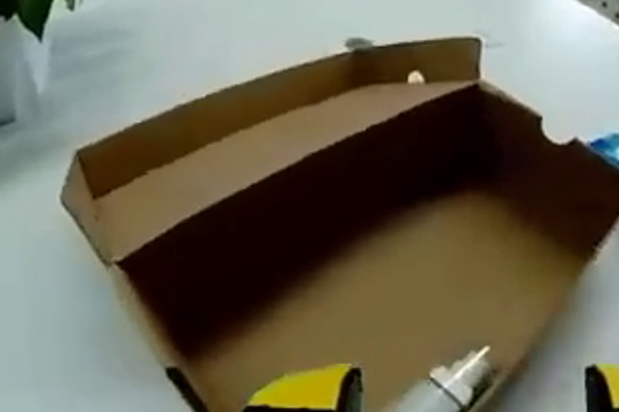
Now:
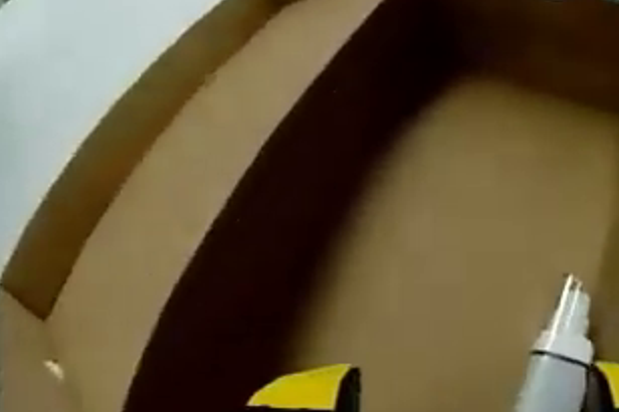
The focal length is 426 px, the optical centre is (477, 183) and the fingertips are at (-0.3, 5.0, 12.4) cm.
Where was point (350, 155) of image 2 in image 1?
[359, 207]
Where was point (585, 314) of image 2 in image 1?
[481, 374]
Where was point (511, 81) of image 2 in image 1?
[508, 204]
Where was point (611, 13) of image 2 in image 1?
[593, 166]
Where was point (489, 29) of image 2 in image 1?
[503, 157]
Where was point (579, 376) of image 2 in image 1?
out of view
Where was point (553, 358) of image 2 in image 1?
[444, 393]
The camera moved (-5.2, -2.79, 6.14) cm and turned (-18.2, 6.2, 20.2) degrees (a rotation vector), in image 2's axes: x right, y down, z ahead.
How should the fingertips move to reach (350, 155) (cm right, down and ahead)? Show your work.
Match in image 1: (359, 207)
Lens distortion: small
With the camera's turn undone = (359, 207) rotated by (18.2, -6.2, -20.2) degrees = (298, 121)
Disparity in x = 298 - 350 = -52 px
Pixels from centre = 298 - 477 = -179 px
Depth = (focal length * move right - pixels from centre * move ahead) / disparity = (426 * (-5.2) - (-179) * 6.14) / (-52) = (-2215.2 - (-1099.06)) / (-52) = -1116.14 / (-52) = 21.5 cm
Right of the camera ≈ -6.6 cm
Down from the camera ≈ -1.4 cm
Offset = (right, down, depth) - fingertips = (-6.6, -1.4, 21.5) - (-0.3, 5.0, 12.4) = (-6.3, -6.4, 9.1) cm
If I closed now, would that point be between the fingertips? no
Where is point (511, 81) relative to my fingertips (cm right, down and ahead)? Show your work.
Match in image 1: (508, 204)
Lens distortion: small
With the camera's turn undone = (508, 204) rotated by (18.2, -6.2, -20.2) degrees = (444, 64)
Disparity in x = 444 - 511 = -67 px
Pixels from centre = 444 - 477 = -33 px
Depth = (focal length * move right - pixels from centre * move ahead) / disparity = (426 * (-5.2) - (-33) * 6.14) / (-67) = (-2215.2 - (-202.62)) / (-67) = -2012.58 / (-67) = 30.0 cm
Right of the camera ≈ 2.4 cm
Down from the camera ≈ -7.4 cm
Offset = (right, down, depth) - fingertips = (2.4, -7.4, 30.0) - (-0.3, 5.0, 12.4) = (2.7, -12.4, 17.6) cm
If I closed now, would that point be between the fingertips? no
